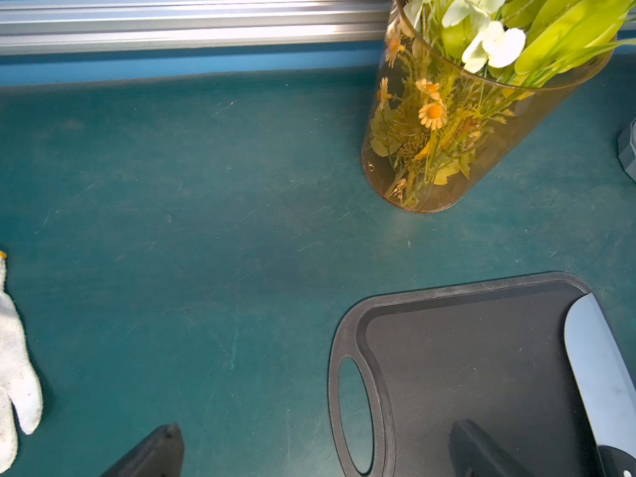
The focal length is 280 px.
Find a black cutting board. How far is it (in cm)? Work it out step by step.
Location: (456, 352)
Opposite edges: (328, 395), (575, 383)
Size in the image = sqrt((575 - 328)**2 + (395 - 383)**2) = 247 px
Physical size ~ 25.3 cm
Depth = focal length * physical size / size in the image = 280 * 25.3 / 247 = 28.7 cm
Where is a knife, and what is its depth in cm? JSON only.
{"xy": [613, 407], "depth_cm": 27.2}
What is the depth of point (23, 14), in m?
0.284
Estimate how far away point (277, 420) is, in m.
0.258
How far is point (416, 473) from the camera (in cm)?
25.2
